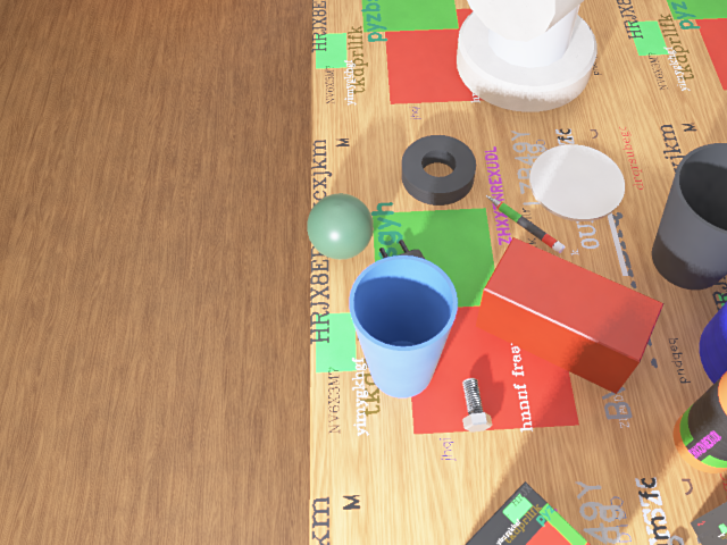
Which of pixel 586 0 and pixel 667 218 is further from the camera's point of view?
pixel 586 0

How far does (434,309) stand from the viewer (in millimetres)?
513

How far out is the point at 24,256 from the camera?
5.507 feet

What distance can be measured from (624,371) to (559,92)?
29.9cm

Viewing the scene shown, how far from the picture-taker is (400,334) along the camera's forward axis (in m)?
0.566

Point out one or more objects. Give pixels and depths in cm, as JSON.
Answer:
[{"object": "pen", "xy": [527, 225], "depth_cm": 62.2}, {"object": "ball", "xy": [340, 226], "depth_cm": 57.6}]

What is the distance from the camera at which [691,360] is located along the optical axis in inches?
21.99

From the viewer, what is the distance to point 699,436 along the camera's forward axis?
1.593 feet

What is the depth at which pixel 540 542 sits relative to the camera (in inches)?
14.61

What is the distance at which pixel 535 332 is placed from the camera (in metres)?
0.536

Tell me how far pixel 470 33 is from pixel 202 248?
42.93 inches

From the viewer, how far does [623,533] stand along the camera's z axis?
0.494 meters

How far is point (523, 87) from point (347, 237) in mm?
243

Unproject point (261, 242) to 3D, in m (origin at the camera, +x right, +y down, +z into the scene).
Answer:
(-0.239, -0.071, 1.672)

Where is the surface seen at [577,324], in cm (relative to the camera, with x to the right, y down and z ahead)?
(15.6, 3.8, 50.8)

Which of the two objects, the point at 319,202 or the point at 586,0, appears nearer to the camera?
the point at 319,202

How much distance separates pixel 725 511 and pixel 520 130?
39.2 cm
